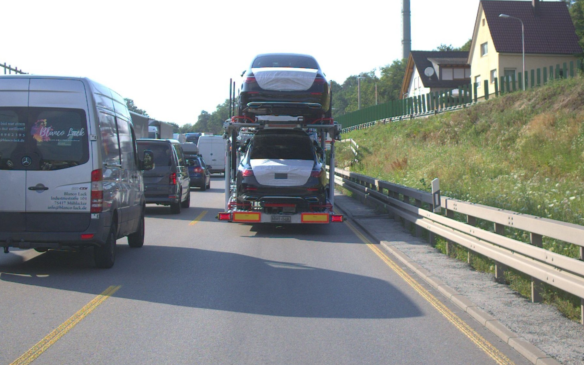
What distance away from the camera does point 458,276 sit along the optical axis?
14539mm

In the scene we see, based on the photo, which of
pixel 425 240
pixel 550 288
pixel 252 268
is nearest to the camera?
pixel 550 288

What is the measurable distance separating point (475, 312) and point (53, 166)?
226 inches

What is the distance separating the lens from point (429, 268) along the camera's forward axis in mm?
15557

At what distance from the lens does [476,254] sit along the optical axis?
1670 centimetres

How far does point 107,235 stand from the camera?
46.5ft

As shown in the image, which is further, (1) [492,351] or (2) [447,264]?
(2) [447,264]

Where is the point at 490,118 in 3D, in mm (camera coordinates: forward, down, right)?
(60453, -3446, 10794)

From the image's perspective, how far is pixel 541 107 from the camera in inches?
2140

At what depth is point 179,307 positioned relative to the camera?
38.5 ft

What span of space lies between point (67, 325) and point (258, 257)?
7.56 meters

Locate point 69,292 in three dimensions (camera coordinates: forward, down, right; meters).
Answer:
(12.87, 1.27, -2.58)

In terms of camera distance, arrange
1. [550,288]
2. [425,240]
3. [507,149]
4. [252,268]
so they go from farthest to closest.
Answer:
[507,149], [425,240], [252,268], [550,288]

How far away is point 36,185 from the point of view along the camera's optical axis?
45.7 feet

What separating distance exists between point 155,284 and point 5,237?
2008 millimetres

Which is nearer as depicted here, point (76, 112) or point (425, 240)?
point (76, 112)

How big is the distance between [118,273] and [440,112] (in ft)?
204

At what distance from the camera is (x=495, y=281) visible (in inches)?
554

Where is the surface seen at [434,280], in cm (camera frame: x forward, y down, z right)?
(1435, 125, 183)

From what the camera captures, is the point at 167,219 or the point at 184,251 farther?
the point at 167,219

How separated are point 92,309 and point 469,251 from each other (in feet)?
25.5

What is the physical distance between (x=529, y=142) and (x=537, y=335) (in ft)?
126

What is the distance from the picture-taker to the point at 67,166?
14001 mm
